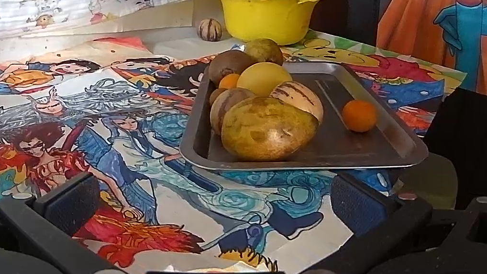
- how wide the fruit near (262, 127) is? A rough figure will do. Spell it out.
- Five centimetres.
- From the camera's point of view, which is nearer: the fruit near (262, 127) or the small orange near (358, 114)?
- The fruit.
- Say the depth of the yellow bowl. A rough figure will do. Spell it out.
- Sixty-four centimetres.
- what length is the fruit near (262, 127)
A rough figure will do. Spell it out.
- Seven centimetres.
